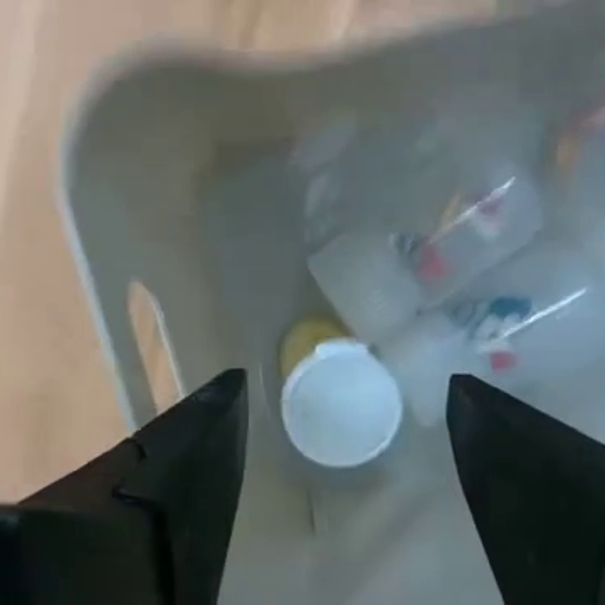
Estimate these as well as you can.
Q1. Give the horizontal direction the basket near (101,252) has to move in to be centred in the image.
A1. right

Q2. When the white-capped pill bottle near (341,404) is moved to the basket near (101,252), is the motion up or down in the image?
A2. up

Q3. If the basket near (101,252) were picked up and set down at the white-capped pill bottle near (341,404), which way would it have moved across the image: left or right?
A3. right

